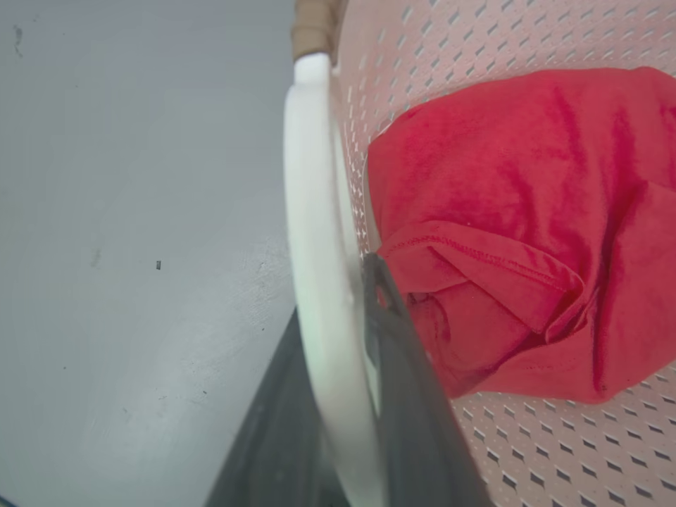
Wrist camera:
camera-to-surface at <163, 443> distance:
315 mm
camera depth of the surface at <260, 147>:
359 mm
line length the surface at <155, 104> to the surface at <260, 147>:
162 mm
closest to lens, the surface at <166, 416> or the surface at <155, 104>:
The surface at <166, 416>
